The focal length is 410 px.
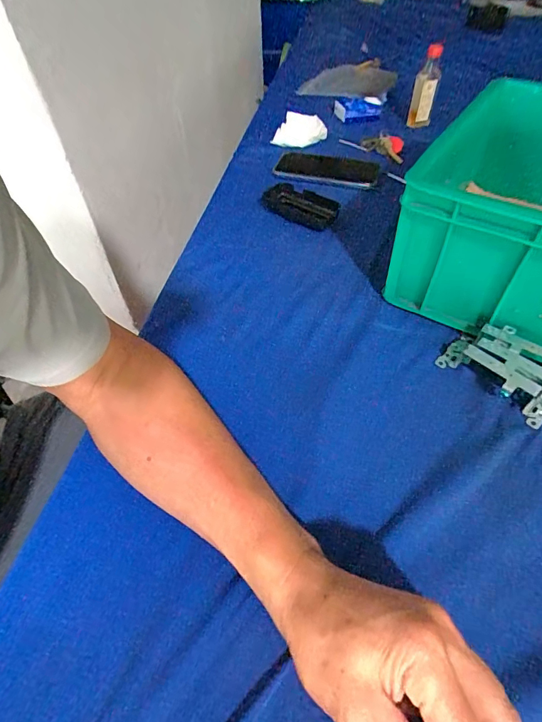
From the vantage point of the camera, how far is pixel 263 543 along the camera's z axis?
0.26 metres

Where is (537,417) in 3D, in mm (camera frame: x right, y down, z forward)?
(241, 51, 369)

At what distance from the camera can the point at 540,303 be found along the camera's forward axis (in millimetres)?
378

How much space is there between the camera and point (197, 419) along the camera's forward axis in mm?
309

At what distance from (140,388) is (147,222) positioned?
0.86m

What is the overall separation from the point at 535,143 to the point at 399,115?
0.38 metres

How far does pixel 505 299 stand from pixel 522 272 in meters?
0.04

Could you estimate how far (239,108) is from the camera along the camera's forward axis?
1.10 meters

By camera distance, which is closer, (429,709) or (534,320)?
(429,709)

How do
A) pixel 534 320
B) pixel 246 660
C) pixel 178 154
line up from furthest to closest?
pixel 178 154 → pixel 534 320 → pixel 246 660

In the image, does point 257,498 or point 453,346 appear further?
point 453,346

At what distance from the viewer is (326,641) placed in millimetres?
213

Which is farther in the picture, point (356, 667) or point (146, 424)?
point (146, 424)

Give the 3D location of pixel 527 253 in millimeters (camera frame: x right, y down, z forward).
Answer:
(219, -92, 348)

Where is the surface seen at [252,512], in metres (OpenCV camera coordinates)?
(-0.012, 0.101, 0.270)

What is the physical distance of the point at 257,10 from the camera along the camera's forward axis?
1194mm

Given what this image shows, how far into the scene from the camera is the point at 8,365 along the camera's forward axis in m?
0.26

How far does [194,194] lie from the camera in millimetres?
1058

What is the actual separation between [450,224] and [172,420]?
294 mm

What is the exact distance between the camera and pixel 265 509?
0.28 m

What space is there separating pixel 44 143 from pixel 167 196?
16.51 inches

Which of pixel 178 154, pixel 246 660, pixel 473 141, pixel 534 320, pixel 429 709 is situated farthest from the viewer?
pixel 178 154

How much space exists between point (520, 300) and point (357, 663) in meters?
0.34
